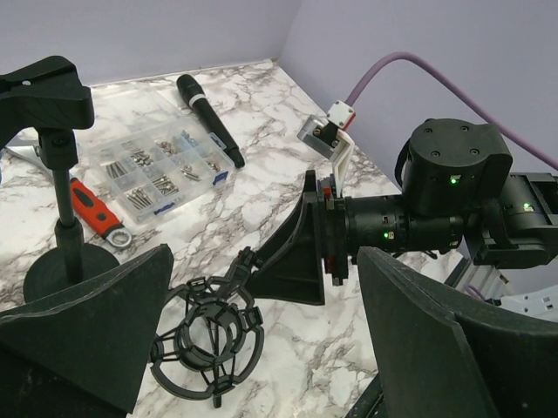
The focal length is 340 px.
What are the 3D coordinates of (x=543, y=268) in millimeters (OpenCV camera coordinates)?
(572, 121, 736)

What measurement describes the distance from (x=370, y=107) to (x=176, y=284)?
0.64m

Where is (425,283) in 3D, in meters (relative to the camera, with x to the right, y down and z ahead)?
(0.042, 0.020, 0.099)

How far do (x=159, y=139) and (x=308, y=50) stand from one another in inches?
20.11

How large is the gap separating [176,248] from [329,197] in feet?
1.02

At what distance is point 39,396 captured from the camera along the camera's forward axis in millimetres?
68

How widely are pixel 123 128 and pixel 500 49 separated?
0.71m

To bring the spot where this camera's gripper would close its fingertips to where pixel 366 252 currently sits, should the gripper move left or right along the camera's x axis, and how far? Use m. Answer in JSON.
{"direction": "right", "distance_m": 0.041}

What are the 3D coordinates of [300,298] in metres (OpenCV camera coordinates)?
(0.018, 0.079, 0.316)

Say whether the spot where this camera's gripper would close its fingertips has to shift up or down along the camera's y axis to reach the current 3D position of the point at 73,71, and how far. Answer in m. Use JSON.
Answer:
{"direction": "up", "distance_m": 0.108}

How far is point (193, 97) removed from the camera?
2.222ft

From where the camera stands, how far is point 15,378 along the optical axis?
6.1 cm

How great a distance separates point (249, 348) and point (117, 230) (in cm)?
25.2

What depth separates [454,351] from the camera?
2.76 inches

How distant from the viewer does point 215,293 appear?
11.78 inches

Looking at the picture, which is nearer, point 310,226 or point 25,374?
point 25,374

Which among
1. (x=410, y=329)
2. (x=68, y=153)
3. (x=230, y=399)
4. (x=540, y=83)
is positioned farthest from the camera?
(x=540, y=83)

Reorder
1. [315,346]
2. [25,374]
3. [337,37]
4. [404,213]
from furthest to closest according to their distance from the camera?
[337,37] → [315,346] → [404,213] → [25,374]

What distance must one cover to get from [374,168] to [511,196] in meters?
0.57

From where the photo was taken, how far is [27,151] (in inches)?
19.48

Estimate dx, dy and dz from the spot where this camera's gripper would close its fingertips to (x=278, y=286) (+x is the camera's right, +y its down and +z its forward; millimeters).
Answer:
(4, 50, 168)

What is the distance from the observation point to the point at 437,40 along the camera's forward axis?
69.7 cm

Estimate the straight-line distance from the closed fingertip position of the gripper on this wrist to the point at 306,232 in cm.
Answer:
14.5

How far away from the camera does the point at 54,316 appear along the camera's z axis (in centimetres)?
7.4

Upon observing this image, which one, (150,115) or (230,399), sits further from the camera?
(150,115)

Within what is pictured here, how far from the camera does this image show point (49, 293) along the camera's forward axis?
0.40 metres

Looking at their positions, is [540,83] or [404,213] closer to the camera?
[404,213]
